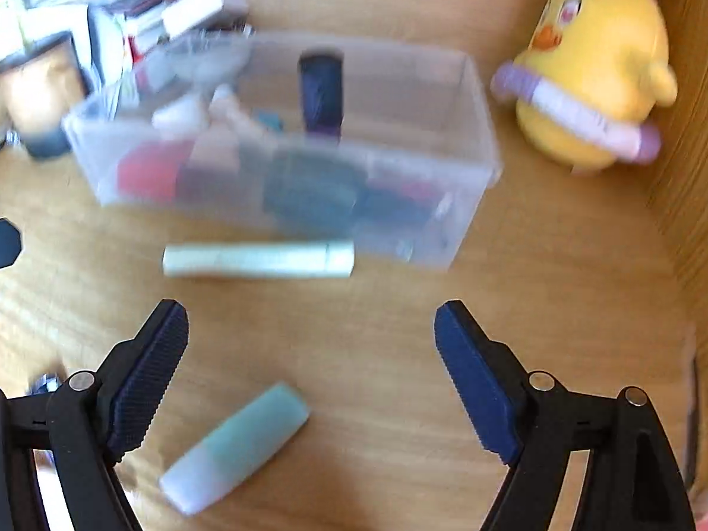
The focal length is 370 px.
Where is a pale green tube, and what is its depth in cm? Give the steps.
Pixel: (260, 260)
Edge pixels: (162, 260), (354, 259)
Apparent size = sqrt((354 - 162)^2 + (260 - 259)^2) = 192 px
True size ≈ 10.8 cm
Distance from the camera = focal length * true size / apparent size = 370 * 10.8 / 192 = 20.8 cm
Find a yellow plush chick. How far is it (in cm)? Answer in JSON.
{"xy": [601, 79], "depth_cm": 18.4}
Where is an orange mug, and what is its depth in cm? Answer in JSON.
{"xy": [40, 97], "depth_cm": 25.9}
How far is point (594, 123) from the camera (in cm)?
18.4
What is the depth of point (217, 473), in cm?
11.6
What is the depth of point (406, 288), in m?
0.194
